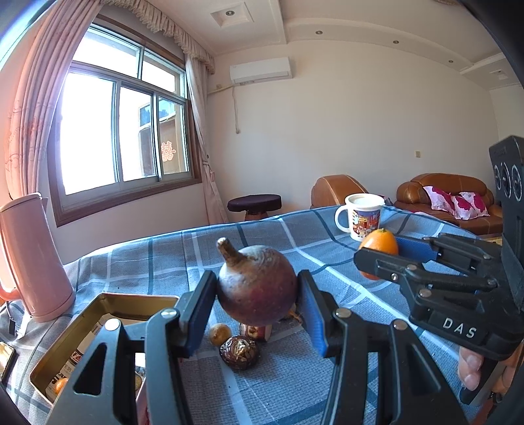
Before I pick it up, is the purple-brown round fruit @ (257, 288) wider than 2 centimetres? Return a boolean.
True
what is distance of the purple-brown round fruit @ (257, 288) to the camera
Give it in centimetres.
Roughly 9.8 centimetres from the viewpoint.
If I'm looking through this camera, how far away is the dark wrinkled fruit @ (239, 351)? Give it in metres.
Around 0.165 metres.
